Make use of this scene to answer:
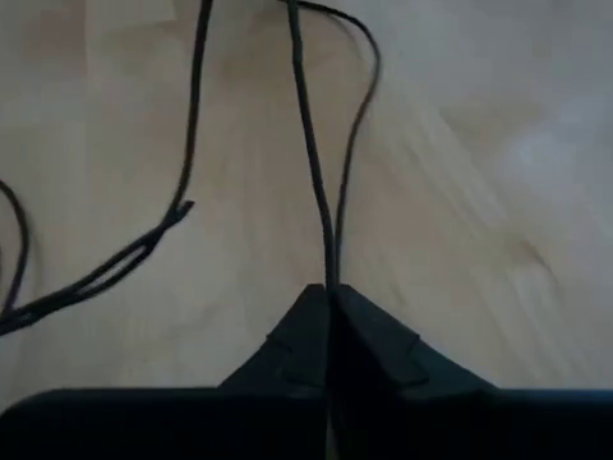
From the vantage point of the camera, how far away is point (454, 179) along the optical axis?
0.471 ft

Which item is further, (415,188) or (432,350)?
(415,188)

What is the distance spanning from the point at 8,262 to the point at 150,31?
126 mm

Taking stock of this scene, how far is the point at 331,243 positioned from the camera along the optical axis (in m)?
0.129

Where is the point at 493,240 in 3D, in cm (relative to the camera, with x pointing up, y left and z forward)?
(-0.3, -5.7, 13.0)

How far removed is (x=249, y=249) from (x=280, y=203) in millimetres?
20

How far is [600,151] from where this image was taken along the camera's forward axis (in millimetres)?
150

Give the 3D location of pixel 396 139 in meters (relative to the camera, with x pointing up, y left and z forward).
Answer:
(0.033, -0.033, 0.154)

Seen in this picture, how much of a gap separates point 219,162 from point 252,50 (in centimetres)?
6.7

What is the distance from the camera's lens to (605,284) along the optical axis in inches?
4.80

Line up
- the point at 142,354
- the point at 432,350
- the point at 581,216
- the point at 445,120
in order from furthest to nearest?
the point at 445,120, the point at 581,216, the point at 142,354, the point at 432,350

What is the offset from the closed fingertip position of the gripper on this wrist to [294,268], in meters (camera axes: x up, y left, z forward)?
(0.007, 0.010, 0.016)

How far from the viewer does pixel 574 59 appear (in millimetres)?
178

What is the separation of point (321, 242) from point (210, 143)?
0.059 metres

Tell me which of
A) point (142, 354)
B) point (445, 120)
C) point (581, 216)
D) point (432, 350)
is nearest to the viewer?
point (432, 350)

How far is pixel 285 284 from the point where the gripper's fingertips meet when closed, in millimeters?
18

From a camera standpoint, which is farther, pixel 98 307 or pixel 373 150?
pixel 373 150

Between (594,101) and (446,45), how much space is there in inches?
2.46

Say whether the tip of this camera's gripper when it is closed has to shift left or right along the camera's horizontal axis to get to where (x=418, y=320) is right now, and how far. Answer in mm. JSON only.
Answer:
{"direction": "right", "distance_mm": 25}

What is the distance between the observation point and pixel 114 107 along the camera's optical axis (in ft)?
0.542

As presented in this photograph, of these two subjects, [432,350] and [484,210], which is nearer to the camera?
[432,350]

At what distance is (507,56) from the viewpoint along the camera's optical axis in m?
0.180

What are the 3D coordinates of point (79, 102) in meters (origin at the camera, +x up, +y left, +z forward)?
(0.053, 0.094, 0.167)

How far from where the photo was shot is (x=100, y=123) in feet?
0.526

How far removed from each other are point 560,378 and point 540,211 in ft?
0.175

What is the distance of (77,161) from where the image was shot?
149mm

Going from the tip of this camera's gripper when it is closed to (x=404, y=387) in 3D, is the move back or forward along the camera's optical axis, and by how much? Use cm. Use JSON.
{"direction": "back", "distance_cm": 5.0}
